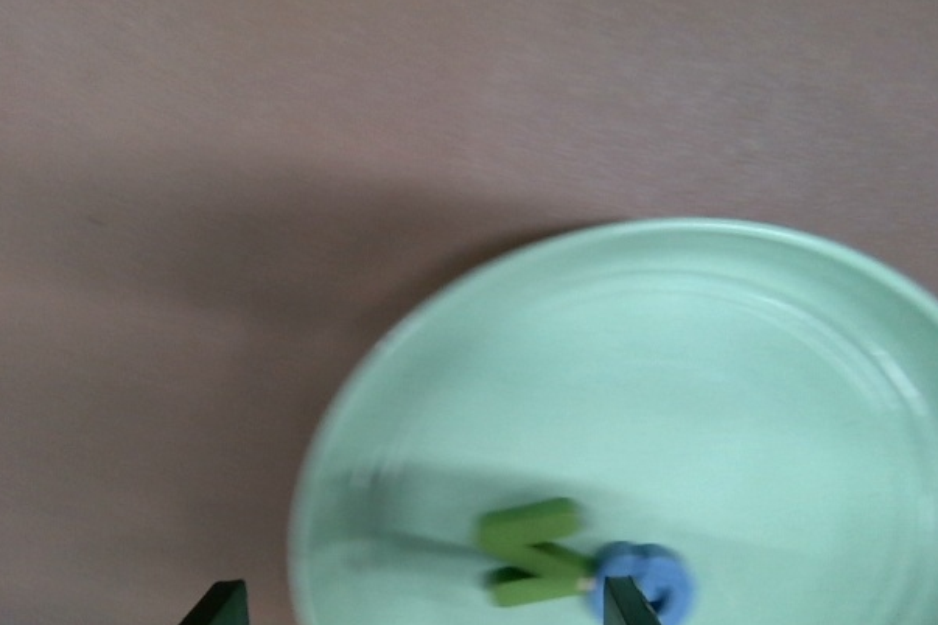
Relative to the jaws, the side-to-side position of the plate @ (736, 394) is 3.5 in to the right.
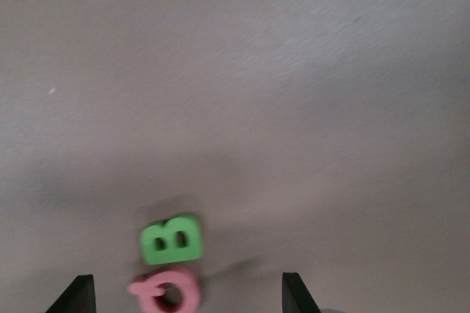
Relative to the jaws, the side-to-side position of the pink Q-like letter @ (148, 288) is 0.9 in to the left.
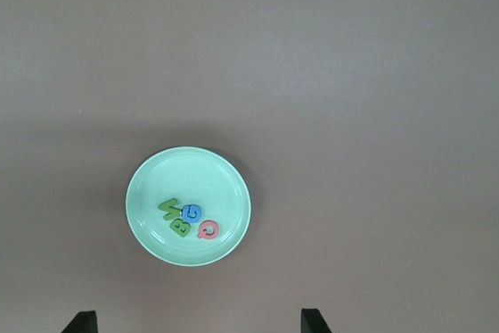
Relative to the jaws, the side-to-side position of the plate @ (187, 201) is 1.6 in to the left.
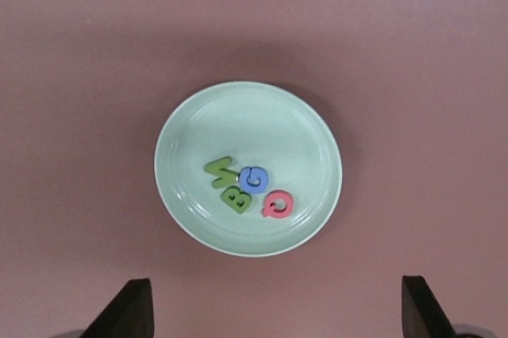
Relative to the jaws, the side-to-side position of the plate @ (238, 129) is 2.3 in to the left.
